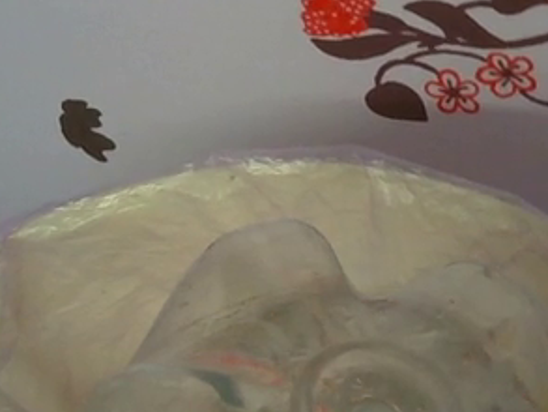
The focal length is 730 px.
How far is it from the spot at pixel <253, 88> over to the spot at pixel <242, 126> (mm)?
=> 26 mm
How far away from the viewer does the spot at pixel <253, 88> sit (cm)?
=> 31.0 cm
